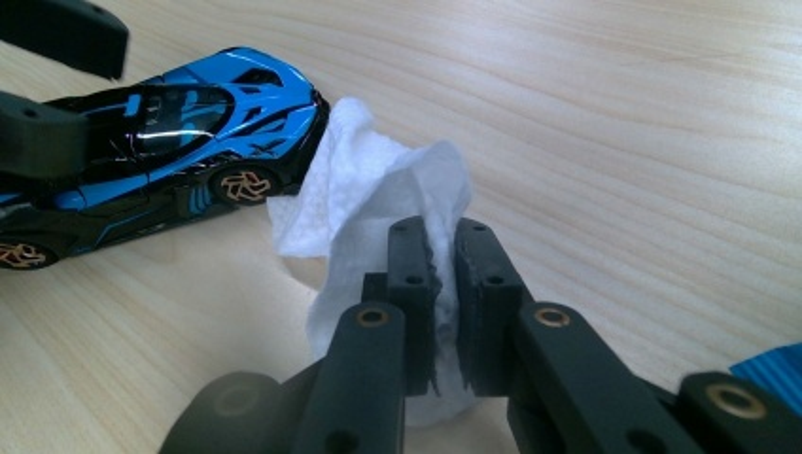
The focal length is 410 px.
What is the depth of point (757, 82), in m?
0.145
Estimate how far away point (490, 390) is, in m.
0.072
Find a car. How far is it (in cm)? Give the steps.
Pixel: (207, 133)
Edge pixels: (135, 86), (175, 224)
Size in the image = √((175 − 135)² + (224 − 86)²) = 144 px
Real size ≈ 5.4 cm
Depth = focal length × real size / size in the image = 410 × 5.4 / 144 = 15.4 cm
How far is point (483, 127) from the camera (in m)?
0.157
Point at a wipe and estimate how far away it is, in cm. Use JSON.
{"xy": [343, 209], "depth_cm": 10.3}
